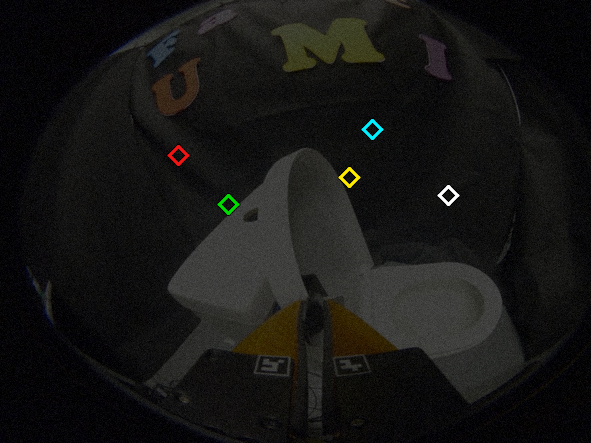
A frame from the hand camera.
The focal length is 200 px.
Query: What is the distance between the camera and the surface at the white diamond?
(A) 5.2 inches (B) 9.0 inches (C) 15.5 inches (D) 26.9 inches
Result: (D) 26.9 inches
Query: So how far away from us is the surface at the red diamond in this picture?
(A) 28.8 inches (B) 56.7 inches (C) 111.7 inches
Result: (A) 28.8 inches
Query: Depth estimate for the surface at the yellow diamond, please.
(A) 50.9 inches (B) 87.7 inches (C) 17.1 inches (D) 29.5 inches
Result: (D) 29.5 inches
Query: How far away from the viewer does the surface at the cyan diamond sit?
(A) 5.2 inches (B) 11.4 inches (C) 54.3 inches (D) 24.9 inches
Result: (D) 24.9 inches
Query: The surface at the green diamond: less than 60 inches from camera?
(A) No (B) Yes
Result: (B) Yes
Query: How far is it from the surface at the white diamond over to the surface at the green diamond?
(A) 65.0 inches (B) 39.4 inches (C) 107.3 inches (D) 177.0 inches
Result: (B) 39.4 inches
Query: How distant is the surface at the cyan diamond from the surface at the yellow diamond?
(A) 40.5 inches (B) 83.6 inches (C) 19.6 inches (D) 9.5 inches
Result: (D) 9.5 inches
